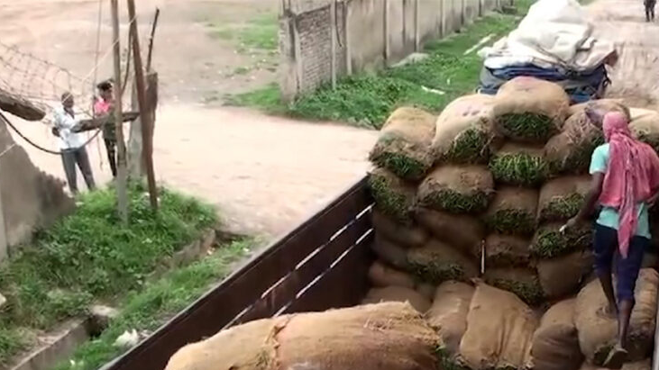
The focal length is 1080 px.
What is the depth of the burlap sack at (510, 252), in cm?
615.6
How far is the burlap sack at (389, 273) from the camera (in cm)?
644.1
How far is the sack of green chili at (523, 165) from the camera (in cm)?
596.9
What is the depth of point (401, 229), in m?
6.36
